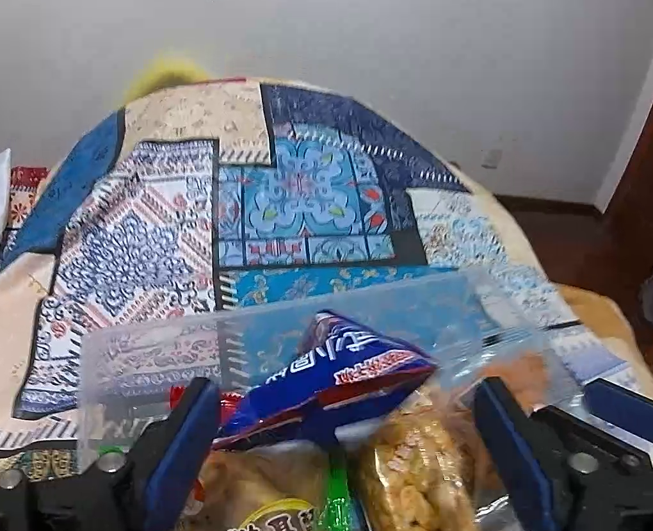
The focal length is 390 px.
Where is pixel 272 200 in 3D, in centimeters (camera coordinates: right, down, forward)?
(-6.0, -7.2, 42.7)

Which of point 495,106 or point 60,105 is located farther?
point 495,106

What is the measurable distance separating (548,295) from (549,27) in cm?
141.0

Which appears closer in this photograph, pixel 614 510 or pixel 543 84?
pixel 614 510

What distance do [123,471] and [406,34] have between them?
1.41 meters

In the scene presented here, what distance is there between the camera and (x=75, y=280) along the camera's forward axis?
325 mm

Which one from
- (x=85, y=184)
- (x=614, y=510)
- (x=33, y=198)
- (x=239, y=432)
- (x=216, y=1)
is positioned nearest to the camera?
(x=614, y=510)

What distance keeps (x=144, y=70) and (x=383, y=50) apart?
2.631 feet

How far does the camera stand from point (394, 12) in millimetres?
1101

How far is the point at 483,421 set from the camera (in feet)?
0.33

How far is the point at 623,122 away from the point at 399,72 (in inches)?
50.46

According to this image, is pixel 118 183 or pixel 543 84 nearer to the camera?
pixel 118 183

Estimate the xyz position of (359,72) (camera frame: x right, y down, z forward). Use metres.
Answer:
(0.106, -0.664, 1.238)

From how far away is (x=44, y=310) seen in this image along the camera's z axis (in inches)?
11.18

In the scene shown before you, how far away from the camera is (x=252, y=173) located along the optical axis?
425mm

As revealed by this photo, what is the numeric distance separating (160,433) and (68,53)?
4.596ft

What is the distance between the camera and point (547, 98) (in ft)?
4.55

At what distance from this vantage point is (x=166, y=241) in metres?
0.38

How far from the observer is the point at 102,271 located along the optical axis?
341 millimetres

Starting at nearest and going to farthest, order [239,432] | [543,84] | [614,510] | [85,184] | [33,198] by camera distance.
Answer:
[614,510], [239,432], [85,184], [33,198], [543,84]

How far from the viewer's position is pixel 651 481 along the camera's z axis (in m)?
0.06

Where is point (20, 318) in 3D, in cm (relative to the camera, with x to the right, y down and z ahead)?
(-27.7, 4.4, 27.4)

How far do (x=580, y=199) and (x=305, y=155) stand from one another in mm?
1984
